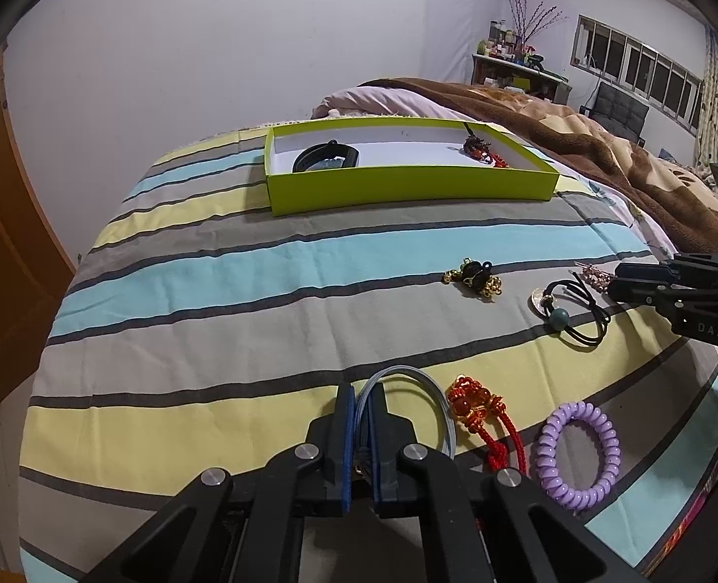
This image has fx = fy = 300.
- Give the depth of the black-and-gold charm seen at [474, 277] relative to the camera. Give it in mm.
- approximately 168 millimeters
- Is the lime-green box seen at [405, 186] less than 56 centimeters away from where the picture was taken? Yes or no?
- yes
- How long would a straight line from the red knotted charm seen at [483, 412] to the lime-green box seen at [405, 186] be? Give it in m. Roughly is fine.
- approximately 0.17 meters
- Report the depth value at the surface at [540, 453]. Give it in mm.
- approximately 99 millimeters
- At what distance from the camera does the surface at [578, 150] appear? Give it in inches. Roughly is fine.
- approximately 21 inches
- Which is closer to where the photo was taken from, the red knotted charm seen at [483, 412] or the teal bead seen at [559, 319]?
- the red knotted charm
